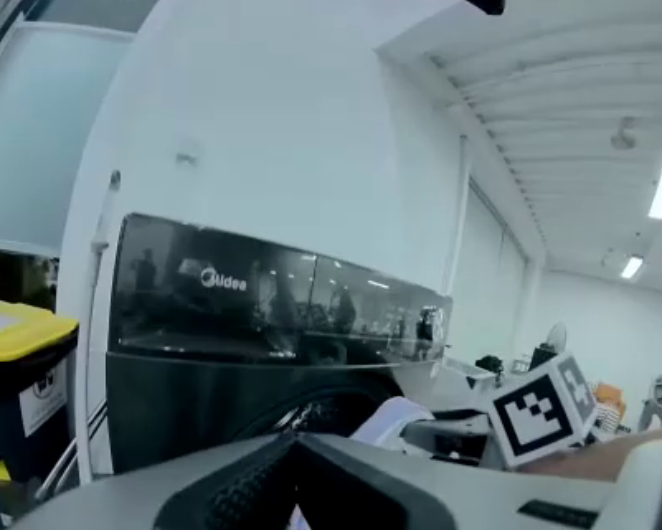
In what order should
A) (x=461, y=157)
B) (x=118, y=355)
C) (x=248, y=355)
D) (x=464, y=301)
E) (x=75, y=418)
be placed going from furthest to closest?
(x=464, y=301), (x=461, y=157), (x=75, y=418), (x=248, y=355), (x=118, y=355)

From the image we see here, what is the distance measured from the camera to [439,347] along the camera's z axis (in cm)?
49.2

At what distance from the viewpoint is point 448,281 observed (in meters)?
1.948

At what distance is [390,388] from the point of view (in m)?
0.396

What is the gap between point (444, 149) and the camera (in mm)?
1887

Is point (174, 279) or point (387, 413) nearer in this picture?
point (174, 279)

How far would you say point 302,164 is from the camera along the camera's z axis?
3.713ft

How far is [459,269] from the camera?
2401 millimetres

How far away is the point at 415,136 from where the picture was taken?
5.365ft

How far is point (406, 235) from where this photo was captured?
161.2 centimetres

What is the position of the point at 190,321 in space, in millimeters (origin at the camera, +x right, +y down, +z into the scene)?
(-135, 51, 211)

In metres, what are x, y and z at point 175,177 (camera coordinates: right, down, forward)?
(-0.559, -0.348, 0.813)

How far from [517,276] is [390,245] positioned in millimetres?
3725

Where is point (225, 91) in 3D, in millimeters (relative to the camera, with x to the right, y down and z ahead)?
(-403, -738, 900)

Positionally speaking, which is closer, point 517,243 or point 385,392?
point 385,392

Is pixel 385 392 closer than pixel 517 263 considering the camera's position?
Yes

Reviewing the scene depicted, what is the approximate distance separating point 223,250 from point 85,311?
362 mm

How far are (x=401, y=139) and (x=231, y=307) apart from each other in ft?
5.437

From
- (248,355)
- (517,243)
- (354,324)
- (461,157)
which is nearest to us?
(248,355)

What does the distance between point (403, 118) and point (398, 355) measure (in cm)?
165.3

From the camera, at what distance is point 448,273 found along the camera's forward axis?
1.959 metres

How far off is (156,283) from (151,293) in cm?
1.1

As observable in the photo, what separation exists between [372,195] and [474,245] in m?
1.785
